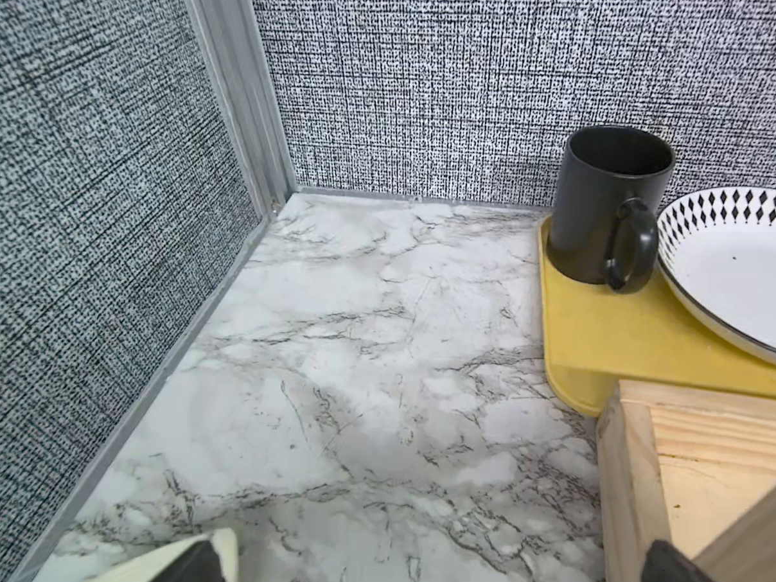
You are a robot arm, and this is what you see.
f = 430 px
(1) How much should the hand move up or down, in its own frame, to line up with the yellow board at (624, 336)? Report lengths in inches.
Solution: Shift 2.8 inches down.
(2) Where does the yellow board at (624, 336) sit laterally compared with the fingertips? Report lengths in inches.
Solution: Best guess: 6.0 inches to the right.
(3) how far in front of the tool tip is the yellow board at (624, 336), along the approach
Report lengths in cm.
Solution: 22.1 centimetres ahead.
